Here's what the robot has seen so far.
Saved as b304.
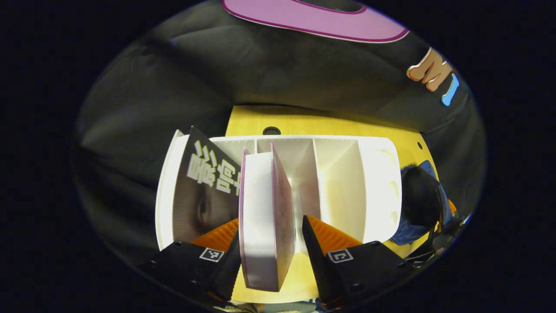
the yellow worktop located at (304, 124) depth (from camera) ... 0.47 metres
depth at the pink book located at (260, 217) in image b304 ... 0.10 metres
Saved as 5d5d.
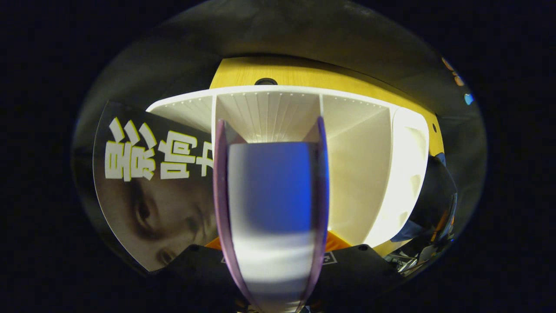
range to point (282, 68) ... 0.32 metres
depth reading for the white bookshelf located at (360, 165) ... 0.17 metres
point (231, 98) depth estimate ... 0.09 metres
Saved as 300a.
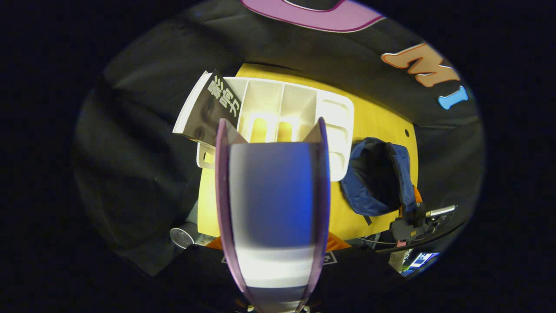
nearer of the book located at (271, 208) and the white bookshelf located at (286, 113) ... The book
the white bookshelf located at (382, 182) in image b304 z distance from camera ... 0.19 metres
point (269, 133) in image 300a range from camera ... 0.46 metres
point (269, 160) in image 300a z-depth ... 0.07 metres
